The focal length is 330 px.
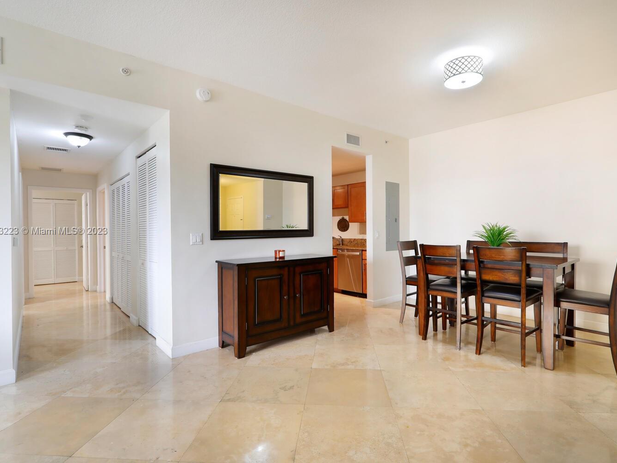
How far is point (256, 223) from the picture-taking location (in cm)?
354

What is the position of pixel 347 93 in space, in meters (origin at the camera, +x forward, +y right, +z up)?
(3.59, 0.44, 1.51)

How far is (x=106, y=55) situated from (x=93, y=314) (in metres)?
3.55

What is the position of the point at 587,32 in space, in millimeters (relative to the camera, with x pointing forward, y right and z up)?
(2448, 2132, 1519)

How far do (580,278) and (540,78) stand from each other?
231cm

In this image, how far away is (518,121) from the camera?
13.7ft

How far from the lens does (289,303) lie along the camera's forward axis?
3309 millimetres

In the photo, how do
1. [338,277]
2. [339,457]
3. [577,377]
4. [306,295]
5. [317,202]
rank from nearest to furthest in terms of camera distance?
[339,457], [577,377], [306,295], [317,202], [338,277]

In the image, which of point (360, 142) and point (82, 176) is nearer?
point (360, 142)

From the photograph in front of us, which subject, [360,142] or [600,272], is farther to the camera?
[360,142]

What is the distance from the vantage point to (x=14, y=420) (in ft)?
6.77

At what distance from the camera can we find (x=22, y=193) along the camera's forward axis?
5.52m

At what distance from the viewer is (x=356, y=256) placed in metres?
5.53

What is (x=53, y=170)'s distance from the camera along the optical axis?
5989mm

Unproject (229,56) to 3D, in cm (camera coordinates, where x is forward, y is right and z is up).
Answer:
(284, -67, 151)

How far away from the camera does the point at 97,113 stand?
313 cm

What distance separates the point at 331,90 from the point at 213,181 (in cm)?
159

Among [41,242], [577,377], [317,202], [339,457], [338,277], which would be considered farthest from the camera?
[41,242]

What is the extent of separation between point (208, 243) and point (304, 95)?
1.91m

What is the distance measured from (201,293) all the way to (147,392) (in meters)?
1.00

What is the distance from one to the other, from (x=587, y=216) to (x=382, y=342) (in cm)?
280

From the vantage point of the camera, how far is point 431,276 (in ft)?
13.5
